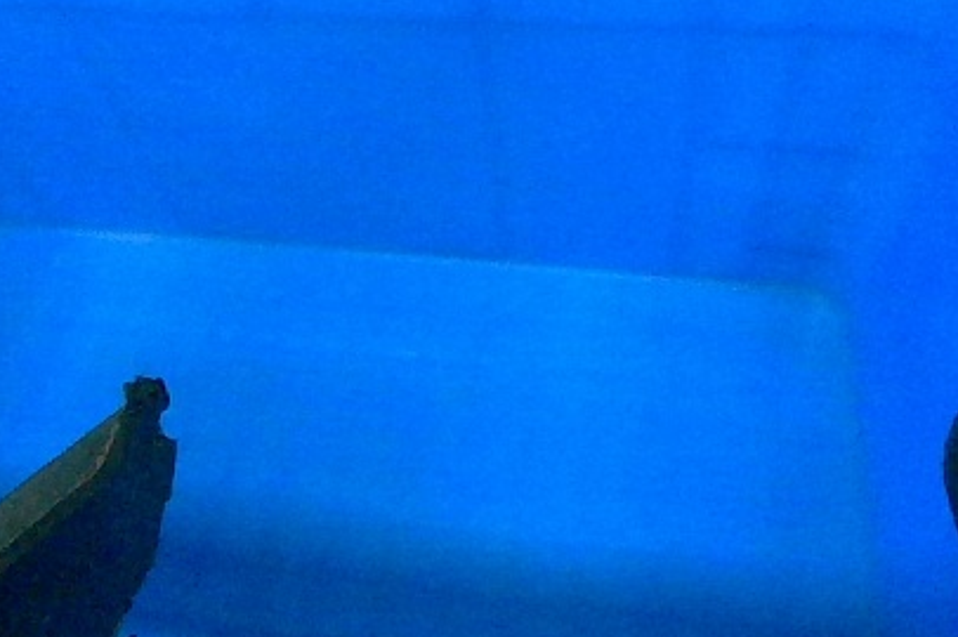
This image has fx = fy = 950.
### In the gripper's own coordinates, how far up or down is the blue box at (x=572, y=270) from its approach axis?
12.7 centimetres down

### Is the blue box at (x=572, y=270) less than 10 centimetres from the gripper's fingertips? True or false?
False

